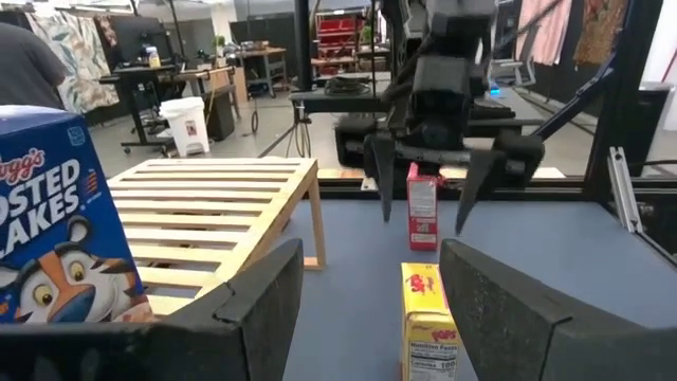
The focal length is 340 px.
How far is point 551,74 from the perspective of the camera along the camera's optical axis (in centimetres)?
484.8

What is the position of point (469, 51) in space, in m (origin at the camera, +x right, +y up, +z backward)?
(0.110, 0.122, -0.292)

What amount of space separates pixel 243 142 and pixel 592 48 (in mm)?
4604

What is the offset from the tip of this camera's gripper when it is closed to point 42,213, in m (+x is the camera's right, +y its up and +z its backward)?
(-0.126, 0.012, -0.021)

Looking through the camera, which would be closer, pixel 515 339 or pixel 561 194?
pixel 515 339

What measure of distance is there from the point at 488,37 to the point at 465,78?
0.184ft

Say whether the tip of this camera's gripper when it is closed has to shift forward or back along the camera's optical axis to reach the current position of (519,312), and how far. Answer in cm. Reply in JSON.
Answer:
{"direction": "back", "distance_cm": 4.4}

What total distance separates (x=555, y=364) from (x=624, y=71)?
0.69m

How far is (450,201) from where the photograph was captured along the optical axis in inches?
26.68

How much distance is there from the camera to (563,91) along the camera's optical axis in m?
4.71

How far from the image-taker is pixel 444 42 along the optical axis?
30.1 cm

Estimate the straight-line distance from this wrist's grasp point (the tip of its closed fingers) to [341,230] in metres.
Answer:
0.50

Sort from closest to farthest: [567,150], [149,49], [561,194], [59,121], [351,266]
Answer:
1. [59,121]
2. [351,266]
3. [561,194]
4. [567,150]
5. [149,49]

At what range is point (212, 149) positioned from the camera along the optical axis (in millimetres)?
4122

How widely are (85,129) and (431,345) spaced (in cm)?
24.9

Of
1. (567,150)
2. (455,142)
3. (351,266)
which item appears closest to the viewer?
(455,142)

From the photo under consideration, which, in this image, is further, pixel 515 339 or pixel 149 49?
pixel 149 49

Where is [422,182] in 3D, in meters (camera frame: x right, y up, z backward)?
(0.115, 0.016, -0.487)

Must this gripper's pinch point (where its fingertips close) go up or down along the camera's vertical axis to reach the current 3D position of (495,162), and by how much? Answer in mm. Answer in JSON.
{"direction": "up", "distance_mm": 46}

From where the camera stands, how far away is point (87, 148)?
147mm

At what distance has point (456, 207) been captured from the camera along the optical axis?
653 mm

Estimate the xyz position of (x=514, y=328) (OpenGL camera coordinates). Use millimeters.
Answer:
(35, -27, -68)

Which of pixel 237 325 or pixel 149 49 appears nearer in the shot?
pixel 237 325

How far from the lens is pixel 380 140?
1.010 feet

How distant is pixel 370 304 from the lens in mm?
437

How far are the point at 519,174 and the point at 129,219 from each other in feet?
1.18

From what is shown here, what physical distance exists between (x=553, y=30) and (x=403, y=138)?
5.74 metres
